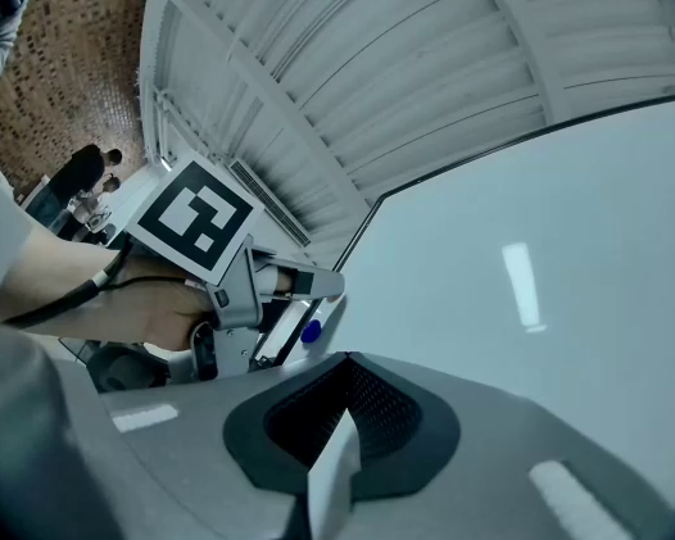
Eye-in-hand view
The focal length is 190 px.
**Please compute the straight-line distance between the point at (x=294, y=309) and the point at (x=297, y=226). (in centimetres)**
236 centimetres

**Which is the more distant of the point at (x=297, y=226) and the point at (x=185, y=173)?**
the point at (x=297, y=226)

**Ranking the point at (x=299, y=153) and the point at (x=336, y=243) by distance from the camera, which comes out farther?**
the point at (x=336, y=243)

